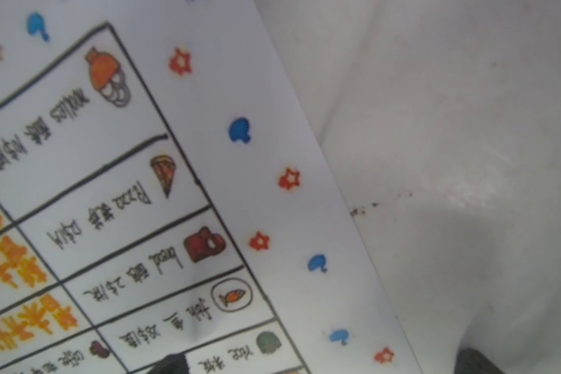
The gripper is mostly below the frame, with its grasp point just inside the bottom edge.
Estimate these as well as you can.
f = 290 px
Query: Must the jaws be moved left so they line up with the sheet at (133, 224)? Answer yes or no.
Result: yes
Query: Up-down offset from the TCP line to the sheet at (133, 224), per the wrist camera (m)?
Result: 0.039 up
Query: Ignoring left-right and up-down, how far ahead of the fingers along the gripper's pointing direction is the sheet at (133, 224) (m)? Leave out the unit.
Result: 0.020
